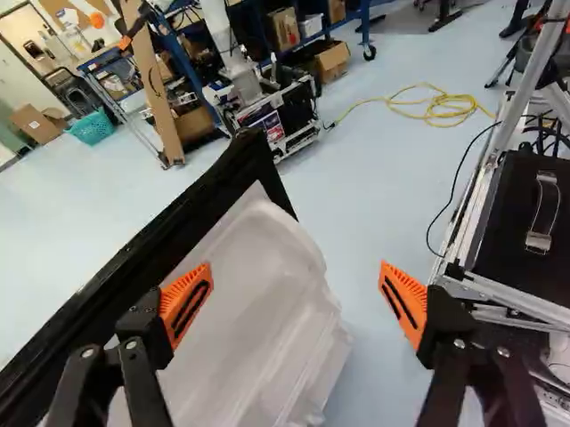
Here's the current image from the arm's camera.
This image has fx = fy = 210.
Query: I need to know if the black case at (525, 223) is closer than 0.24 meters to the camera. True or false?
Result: False.
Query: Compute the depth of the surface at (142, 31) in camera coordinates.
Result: 1.43 meters.
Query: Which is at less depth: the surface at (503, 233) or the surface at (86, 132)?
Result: The surface at (503, 233).
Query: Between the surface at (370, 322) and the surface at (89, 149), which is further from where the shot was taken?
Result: The surface at (89, 149).
